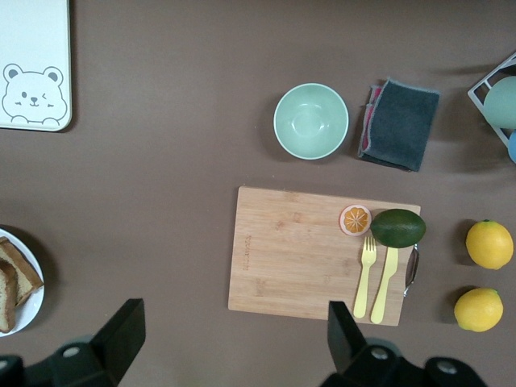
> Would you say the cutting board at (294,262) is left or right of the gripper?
Right.
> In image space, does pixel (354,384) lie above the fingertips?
No.
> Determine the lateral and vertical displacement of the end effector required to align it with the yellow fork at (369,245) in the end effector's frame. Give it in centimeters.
Right by 21.2 centimeters, down by 7.7 centimeters.
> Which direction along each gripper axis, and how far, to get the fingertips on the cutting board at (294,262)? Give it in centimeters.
Right by 7.9 centimeters, down by 11.3 centimeters, forward by 40.2 centimeters.
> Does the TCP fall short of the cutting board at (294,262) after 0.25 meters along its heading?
Yes.
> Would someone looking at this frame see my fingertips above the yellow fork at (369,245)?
No.
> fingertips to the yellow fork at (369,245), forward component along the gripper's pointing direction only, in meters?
0.389 meters.
